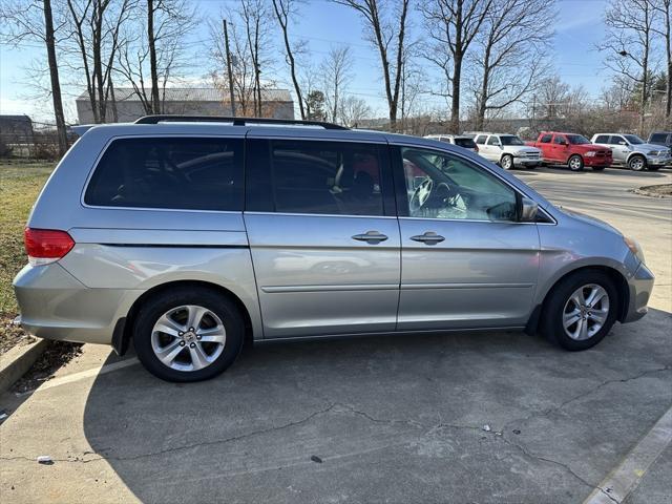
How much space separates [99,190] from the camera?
9.76 ft

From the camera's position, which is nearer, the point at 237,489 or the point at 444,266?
the point at 237,489

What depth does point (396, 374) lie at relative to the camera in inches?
137

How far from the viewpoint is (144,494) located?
2.28 metres

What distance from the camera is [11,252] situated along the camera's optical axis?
6.01m

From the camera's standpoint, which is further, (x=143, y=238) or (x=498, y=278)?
(x=498, y=278)

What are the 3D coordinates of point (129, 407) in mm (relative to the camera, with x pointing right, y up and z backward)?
(-1353, -1023, -3016)

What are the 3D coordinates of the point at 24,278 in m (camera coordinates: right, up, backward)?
(-1.99, -0.17, -2.94)

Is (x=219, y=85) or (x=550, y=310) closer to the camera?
(x=550, y=310)

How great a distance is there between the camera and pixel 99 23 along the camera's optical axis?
1013 inches

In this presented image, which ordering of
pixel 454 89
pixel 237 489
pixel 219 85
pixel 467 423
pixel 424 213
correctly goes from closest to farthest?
1. pixel 237 489
2. pixel 467 423
3. pixel 424 213
4. pixel 454 89
5. pixel 219 85

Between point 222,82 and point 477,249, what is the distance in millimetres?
38882

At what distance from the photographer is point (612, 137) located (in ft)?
81.8

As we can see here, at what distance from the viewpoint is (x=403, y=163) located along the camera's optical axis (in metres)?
3.43

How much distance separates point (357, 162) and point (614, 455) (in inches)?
95.9

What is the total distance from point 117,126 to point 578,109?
4880 cm

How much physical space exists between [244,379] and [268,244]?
41.8 inches

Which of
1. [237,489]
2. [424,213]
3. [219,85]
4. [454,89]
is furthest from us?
[219,85]

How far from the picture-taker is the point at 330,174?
332cm

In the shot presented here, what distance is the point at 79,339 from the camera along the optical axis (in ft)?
10.1

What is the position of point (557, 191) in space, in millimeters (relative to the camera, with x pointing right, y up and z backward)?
(7662, 2093, -15938)

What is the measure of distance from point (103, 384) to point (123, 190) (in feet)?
4.62

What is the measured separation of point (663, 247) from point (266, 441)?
7572 mm
